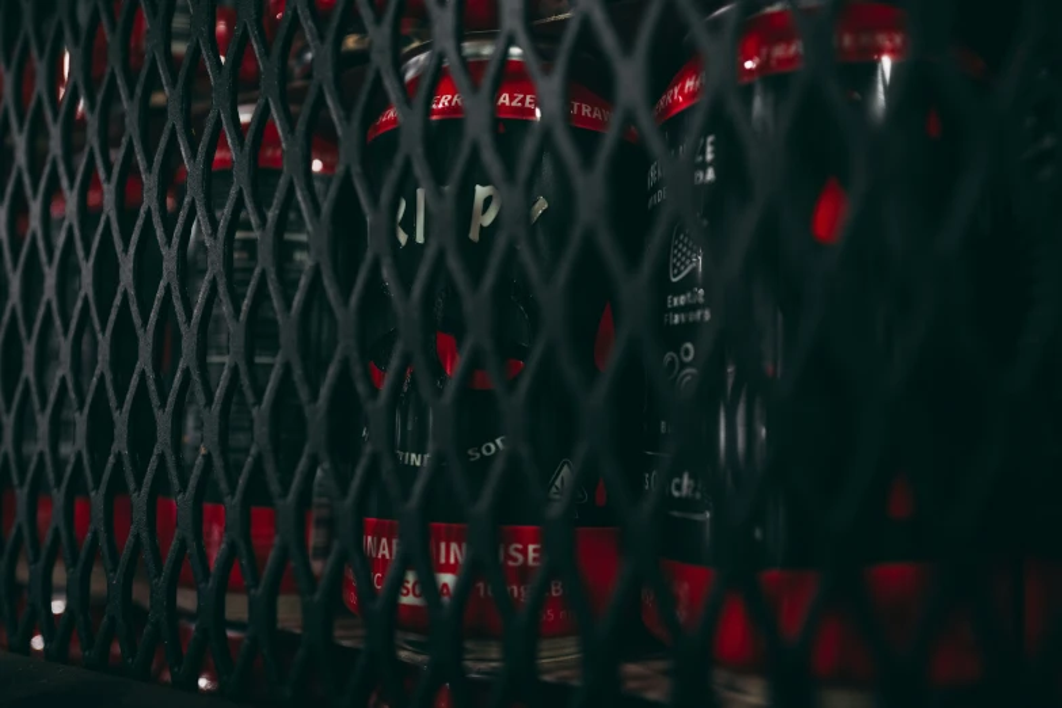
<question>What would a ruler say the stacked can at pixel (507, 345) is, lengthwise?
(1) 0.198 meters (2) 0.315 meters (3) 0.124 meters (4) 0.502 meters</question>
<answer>(3)</answer>
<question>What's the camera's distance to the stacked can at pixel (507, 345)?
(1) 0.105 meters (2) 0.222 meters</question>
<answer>(2)</answer>
